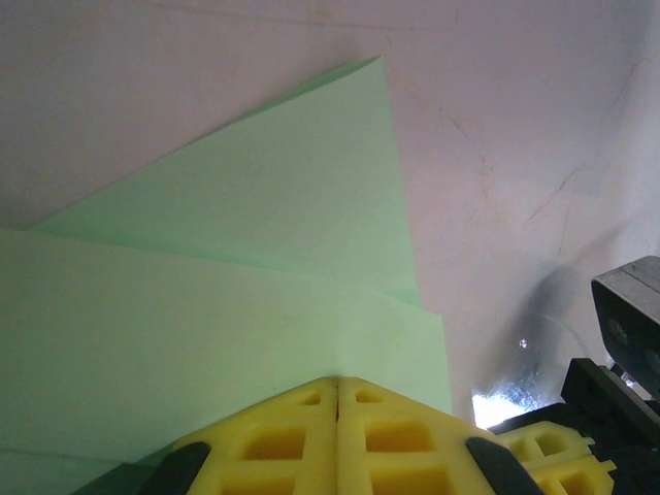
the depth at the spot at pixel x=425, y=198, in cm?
9.5 centimeters

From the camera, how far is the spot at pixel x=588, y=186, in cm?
17.0 centimeters

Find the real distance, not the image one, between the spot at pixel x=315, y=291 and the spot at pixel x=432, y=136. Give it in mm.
43 millimeters

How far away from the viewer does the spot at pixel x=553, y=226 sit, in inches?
6.2 inches

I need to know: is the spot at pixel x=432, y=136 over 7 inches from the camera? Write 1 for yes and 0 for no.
0

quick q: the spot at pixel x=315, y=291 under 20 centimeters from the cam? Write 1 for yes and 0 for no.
1

